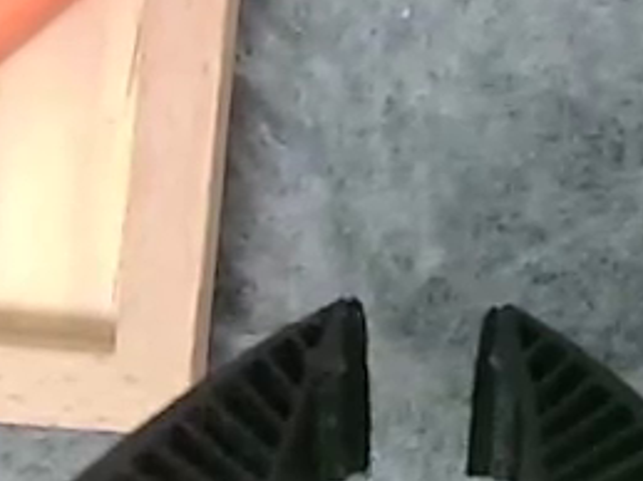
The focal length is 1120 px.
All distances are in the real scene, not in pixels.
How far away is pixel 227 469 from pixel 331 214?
5.3 cm

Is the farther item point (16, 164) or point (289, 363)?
point (16, 164)

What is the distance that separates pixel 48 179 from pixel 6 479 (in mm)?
40

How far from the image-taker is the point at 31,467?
15.6cm

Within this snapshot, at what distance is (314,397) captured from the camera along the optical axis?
0.117m

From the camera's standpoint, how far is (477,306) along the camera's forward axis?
0.494 feet

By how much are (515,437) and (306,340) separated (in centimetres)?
2.5

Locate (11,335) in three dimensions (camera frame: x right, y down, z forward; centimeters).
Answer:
(-3.9, 1.2, 15.0)

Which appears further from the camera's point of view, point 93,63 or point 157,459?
point 93,63

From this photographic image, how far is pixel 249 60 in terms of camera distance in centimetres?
14.9

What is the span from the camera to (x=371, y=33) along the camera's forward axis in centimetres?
14.8

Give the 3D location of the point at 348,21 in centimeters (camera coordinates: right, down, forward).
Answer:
(0.4, -2.9, 14.8)

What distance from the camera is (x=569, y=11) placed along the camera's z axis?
0.479 feet

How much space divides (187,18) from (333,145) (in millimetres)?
25

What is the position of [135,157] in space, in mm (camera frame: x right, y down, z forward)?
(-23, -10, 142)

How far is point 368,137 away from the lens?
0.149m

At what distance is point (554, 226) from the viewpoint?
0.489 feet

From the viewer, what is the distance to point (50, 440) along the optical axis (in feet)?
0.509

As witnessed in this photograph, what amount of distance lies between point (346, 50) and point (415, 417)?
5.0 cm

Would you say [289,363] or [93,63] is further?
[93,63]

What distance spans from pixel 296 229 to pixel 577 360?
0.047m
